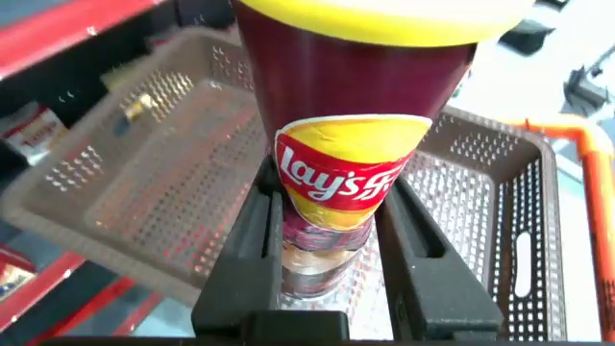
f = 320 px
The front-to-back separation from pixel (110, 252) back to pixel (444, 153) is 0.174 metres.
The camera is separated from pixel (438, 176) by 0.457 metres.
The distance from pixel (110, 252) to pixel (438, 176) is 0.418 metres.
